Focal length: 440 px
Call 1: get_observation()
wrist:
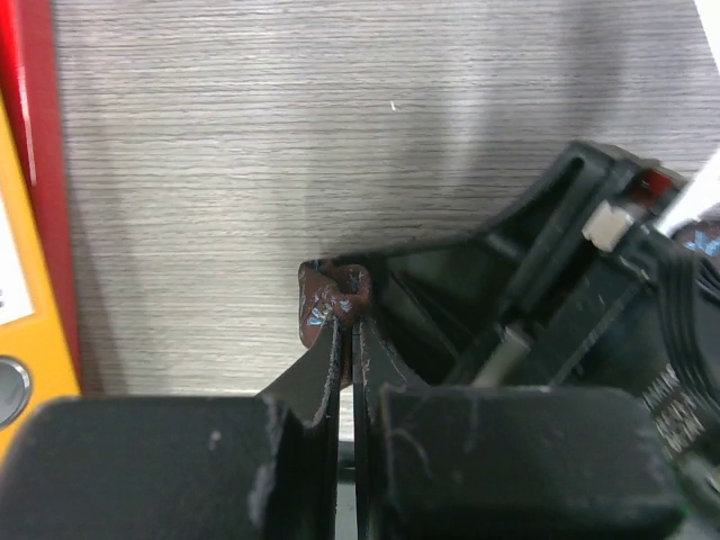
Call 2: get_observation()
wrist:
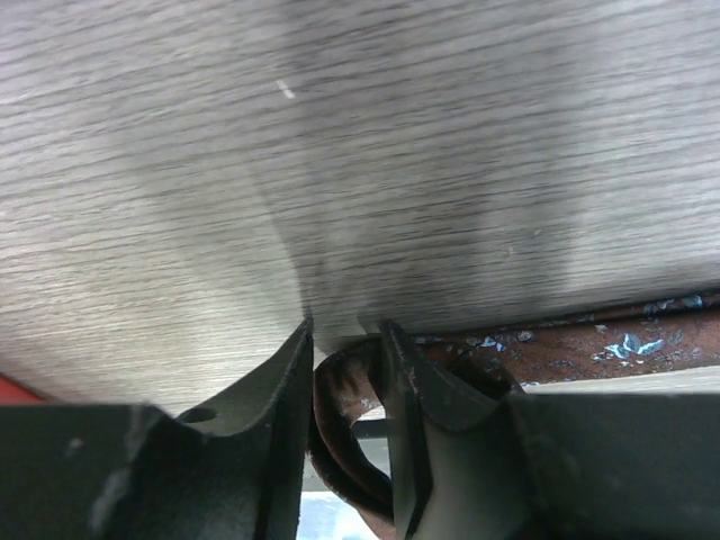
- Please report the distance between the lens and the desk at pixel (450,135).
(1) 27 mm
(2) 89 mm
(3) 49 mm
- 2
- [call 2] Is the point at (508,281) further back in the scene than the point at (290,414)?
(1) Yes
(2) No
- 1
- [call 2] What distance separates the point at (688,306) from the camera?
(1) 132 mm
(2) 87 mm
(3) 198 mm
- 1
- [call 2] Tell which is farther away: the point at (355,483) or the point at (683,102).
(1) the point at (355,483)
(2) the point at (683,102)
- 1
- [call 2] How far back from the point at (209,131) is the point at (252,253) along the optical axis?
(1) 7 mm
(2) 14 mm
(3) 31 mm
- 3
